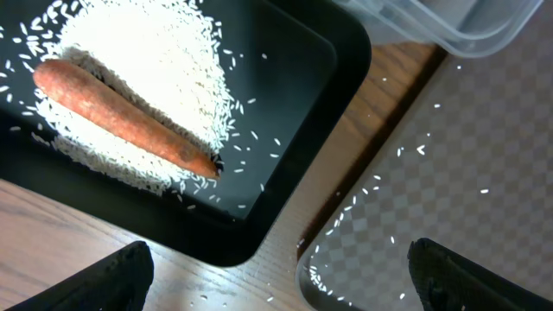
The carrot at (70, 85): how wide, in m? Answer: That'd be about 0.022 m.
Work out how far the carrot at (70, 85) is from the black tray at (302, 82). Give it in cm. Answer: Best guess: 14.9 cm.
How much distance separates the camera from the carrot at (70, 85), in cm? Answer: It's 16.9 cm away.
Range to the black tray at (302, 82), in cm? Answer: It's roughly 20.6 cm from the lens.
